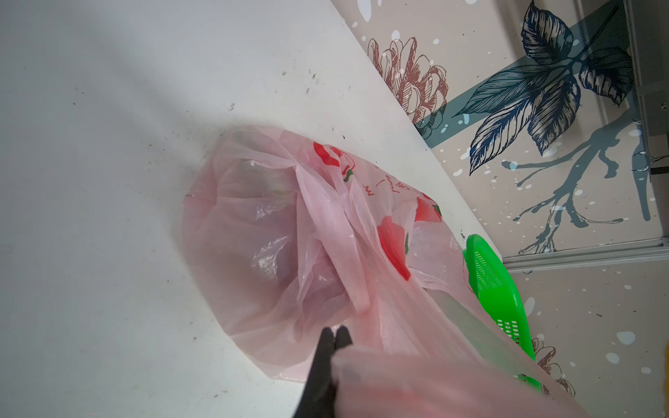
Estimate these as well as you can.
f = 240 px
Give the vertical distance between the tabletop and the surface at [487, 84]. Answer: 0.166 metres
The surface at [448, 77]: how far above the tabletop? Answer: 0.109 metres
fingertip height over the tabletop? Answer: 0.141 metres
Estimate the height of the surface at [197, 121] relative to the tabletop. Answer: 0.000 metres
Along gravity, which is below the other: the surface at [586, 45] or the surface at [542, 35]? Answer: The surface at [542, 35]
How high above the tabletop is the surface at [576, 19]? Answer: 0.314 metres
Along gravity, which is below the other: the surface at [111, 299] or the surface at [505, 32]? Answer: The surface at [111, 299]
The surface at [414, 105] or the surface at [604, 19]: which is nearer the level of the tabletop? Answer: The surface at [414, 105]
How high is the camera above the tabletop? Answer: 0.219 metres
